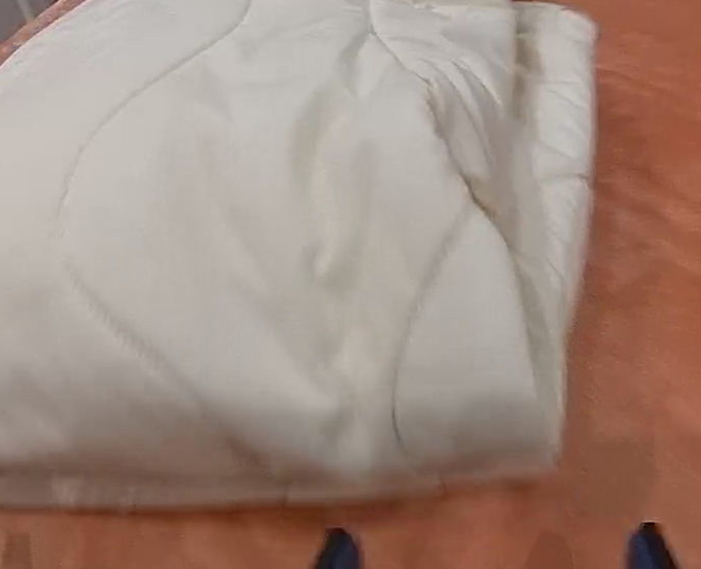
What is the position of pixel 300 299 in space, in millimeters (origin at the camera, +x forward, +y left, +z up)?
(114, 9, -3)

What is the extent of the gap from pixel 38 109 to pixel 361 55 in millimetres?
94

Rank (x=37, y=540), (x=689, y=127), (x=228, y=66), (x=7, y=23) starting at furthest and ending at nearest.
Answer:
(x=7, y=23) > (x=689, y=127) > (x=37, y=540) > (x=228, y=66)

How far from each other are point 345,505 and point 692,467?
0.307 ft

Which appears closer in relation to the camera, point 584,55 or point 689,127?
point 584,55

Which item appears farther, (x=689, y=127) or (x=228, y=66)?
(x=689, y=127)

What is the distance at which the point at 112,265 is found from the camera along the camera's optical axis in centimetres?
12.3

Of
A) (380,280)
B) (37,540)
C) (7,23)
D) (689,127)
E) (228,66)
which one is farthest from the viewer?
(7,23)

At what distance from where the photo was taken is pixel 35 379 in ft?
0.437

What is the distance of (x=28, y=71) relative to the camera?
186 mm

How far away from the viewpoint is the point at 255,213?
118 mm

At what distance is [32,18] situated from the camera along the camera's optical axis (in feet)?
4.805

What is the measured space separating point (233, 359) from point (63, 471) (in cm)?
7.2

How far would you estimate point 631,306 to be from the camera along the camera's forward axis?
189mm

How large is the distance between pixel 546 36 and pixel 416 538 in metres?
0.166

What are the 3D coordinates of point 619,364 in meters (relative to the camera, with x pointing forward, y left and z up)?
(0.174, -0.079, -0.023)

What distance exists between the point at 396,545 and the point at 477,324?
73mm

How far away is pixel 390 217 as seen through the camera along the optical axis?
110 millimetres

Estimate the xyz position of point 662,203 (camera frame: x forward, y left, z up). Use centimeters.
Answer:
(22.7, -12.0, 3.5)

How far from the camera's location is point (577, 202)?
140 mm

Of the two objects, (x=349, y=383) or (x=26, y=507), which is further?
(x=26, y=507)

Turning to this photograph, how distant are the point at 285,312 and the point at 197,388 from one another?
0.024 meters

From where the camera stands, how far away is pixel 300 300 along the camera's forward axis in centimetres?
11.4
